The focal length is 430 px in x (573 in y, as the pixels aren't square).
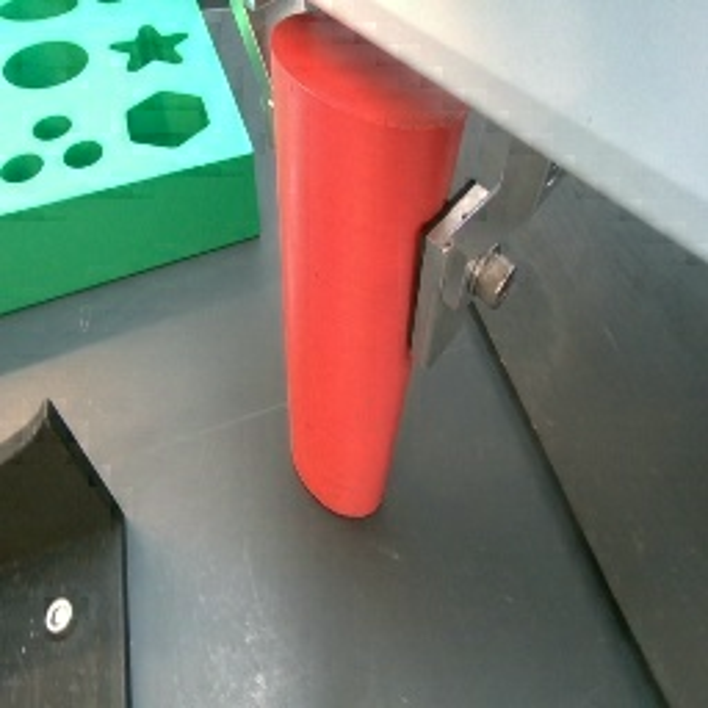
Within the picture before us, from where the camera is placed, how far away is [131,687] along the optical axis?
0.560 ft

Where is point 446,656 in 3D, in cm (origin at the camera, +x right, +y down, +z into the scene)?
(4.3, 9.7, 18.3)

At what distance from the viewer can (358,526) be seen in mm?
207

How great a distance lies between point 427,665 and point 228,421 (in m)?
0.130

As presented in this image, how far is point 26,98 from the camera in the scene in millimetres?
270

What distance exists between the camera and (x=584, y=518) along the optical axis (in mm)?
205

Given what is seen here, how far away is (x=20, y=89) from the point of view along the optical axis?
27.3cm

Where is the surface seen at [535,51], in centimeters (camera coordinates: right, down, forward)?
(2.8, -3.4, 6.4)

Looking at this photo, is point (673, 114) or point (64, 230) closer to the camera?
point (673, 114)

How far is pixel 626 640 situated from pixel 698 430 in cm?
7.6

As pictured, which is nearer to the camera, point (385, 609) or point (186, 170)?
point (385, 609)

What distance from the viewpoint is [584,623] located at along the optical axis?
193 millimetres

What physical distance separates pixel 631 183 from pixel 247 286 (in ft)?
0.779

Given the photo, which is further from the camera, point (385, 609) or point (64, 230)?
point (64, 230)

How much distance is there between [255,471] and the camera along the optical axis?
217 millimetres

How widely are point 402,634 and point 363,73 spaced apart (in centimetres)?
16.6

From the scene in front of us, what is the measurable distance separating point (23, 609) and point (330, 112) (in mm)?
191

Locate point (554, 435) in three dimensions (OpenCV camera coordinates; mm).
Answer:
(108, 32, 222)

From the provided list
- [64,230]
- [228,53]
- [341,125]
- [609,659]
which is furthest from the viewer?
[228,53]

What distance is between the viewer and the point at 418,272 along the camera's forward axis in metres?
0.129

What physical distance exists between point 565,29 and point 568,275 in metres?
0.193

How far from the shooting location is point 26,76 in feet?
1.005

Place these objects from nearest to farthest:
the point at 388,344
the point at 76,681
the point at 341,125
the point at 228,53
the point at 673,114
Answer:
1. the point at 673,114
2. the point at 341,125
3. the point at 388,344
4. the point at 76,681
5. the point at 228,53
